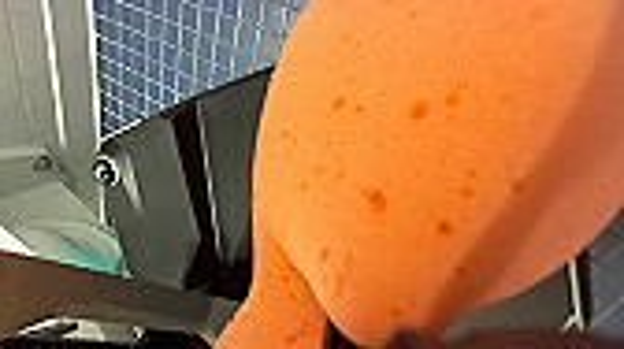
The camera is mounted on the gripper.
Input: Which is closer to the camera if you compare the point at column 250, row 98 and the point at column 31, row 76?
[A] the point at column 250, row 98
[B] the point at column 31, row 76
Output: A
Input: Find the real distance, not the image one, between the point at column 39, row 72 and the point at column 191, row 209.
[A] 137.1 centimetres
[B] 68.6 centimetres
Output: B
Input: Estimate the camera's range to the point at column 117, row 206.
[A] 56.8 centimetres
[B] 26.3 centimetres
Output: A
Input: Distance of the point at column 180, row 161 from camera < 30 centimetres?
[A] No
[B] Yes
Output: A
